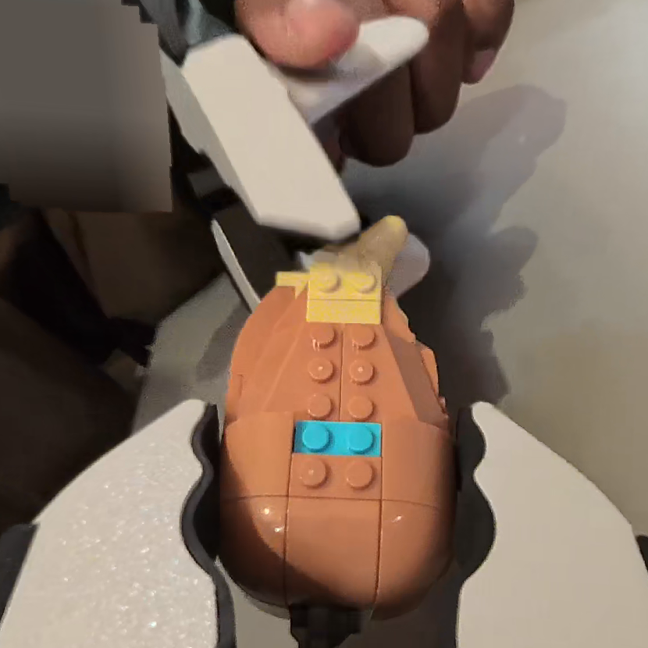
Q: How far is the orange lego model at pixel column 333, row 475 from me, looking through this camera? In inches, please. Number only.
A: 4.3
Q: Compare the point at column 630, row 396 with the point at column 611, row 273: which one is closer to the camera?
A: point at column 630, row 396
Q: Can you tell how much farther the camera is from the point at column 329, row 101 than from the point at column 599, row 647? In inches, please. Number only.
A: 3.3
